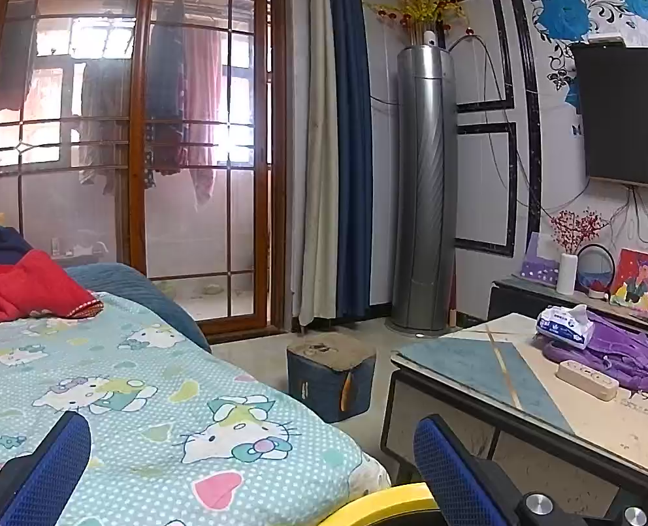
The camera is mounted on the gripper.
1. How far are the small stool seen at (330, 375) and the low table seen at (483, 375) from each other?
roughly 0.63 metres
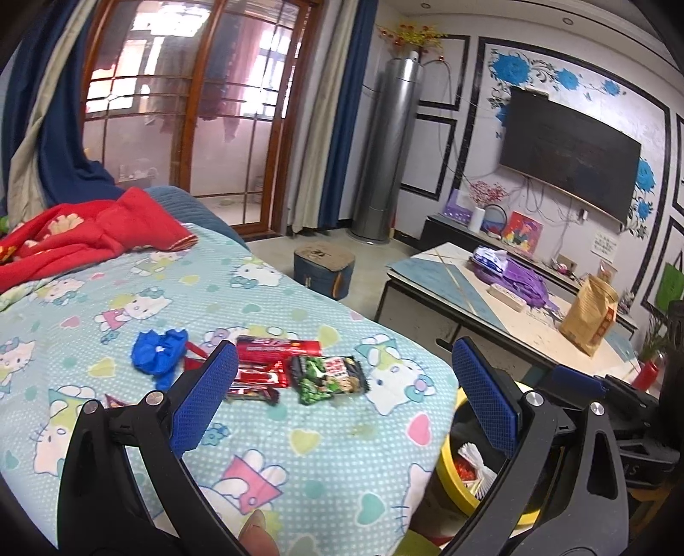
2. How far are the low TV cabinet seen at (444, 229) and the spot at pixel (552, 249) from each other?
roughly 0.98 metres
